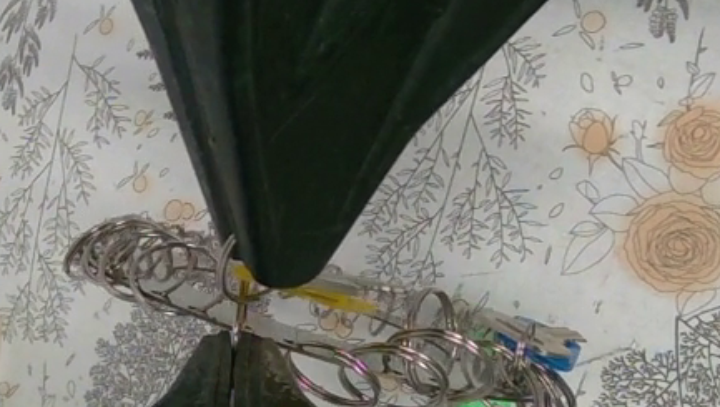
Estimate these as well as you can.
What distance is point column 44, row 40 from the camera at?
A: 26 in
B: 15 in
B
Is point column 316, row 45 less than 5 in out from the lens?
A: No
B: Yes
B
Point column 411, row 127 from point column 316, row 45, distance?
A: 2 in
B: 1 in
B
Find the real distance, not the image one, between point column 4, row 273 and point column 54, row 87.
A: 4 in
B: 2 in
A
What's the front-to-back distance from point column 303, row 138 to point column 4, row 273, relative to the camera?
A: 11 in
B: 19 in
A
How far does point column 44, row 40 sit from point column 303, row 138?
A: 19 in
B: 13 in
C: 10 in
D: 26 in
B
